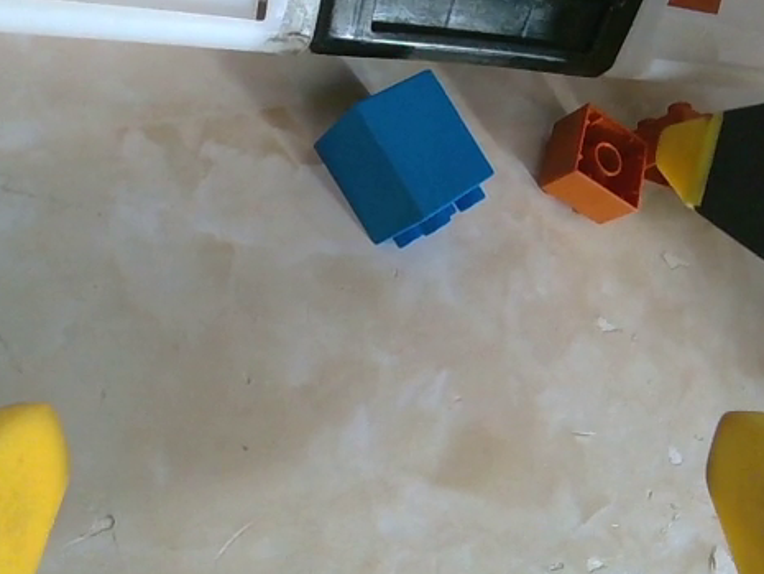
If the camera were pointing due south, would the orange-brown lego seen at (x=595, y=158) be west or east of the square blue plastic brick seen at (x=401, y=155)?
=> West.
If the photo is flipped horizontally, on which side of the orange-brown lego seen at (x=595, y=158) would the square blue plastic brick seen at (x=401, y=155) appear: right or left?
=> Right.
